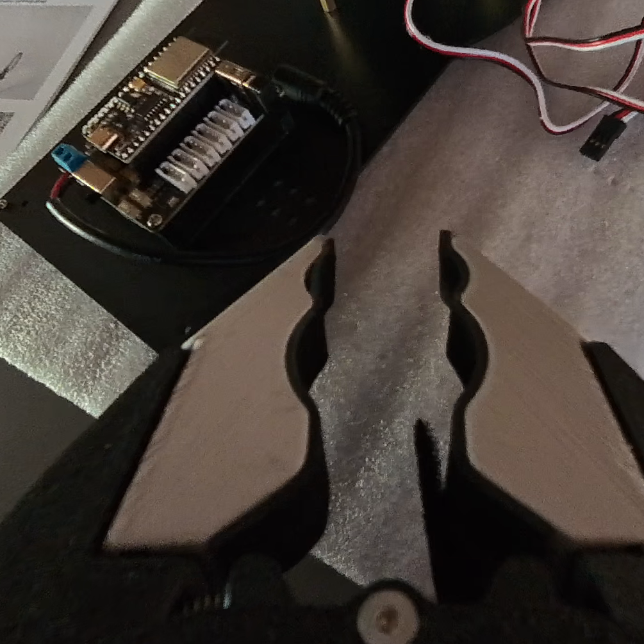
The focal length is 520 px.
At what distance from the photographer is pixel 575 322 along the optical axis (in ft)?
0.475

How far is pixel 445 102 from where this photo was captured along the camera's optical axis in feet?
0.617

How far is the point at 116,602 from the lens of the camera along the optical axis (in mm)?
63

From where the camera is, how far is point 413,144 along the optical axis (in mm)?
186

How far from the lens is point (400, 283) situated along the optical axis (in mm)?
168

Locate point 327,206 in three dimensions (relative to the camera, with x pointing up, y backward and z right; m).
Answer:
(0.042, -0.178, 0.004)

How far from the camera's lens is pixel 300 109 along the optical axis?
19.9cm

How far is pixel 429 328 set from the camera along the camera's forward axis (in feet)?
0.524

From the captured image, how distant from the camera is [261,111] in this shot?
7.08 inches

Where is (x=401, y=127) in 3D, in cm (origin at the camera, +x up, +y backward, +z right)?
(7.6, -19.0, 3.2)

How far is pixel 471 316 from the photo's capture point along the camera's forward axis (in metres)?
0.097
